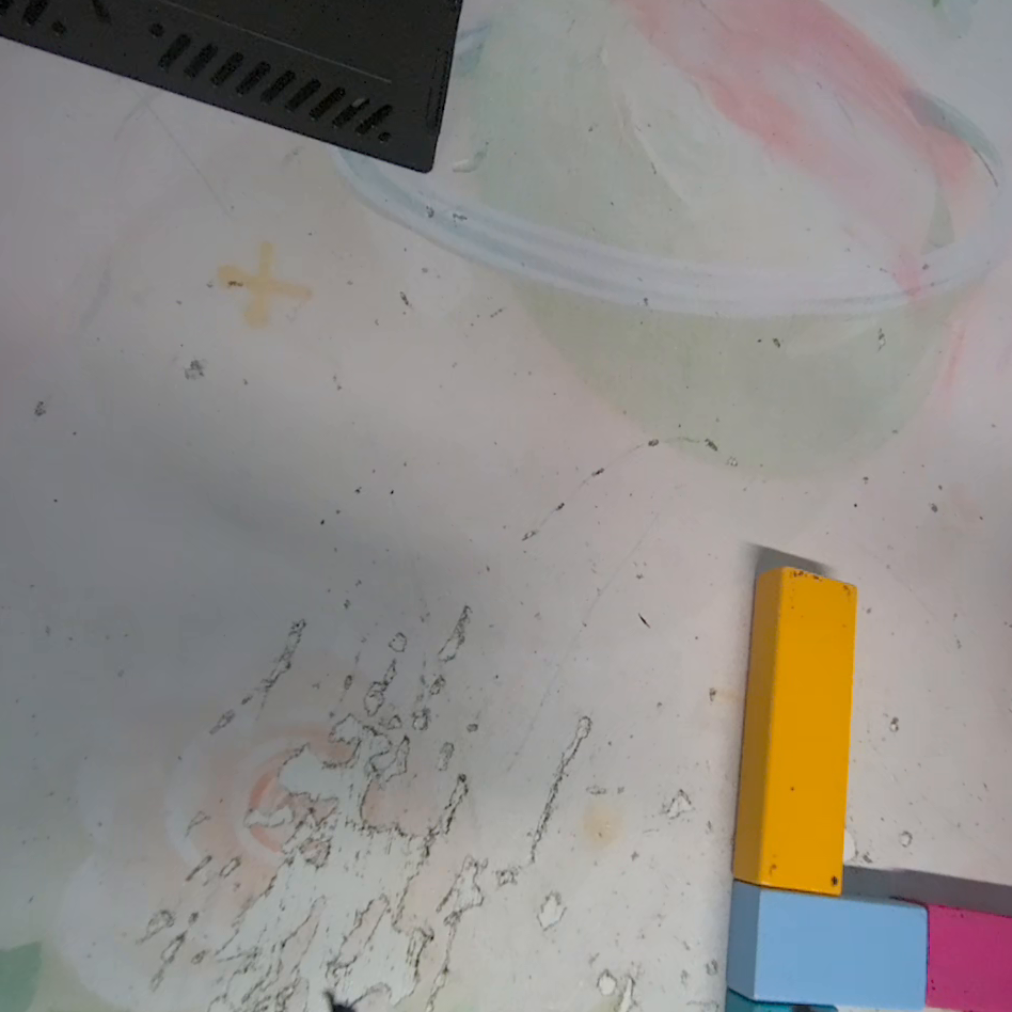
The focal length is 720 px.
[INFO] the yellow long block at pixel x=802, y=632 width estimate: 32 mm
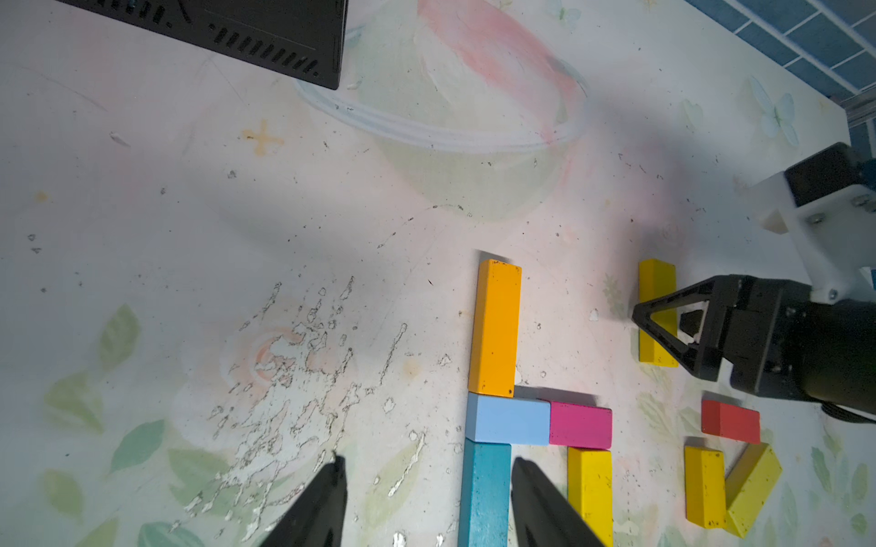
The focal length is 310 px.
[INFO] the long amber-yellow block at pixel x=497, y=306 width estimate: 32 mm
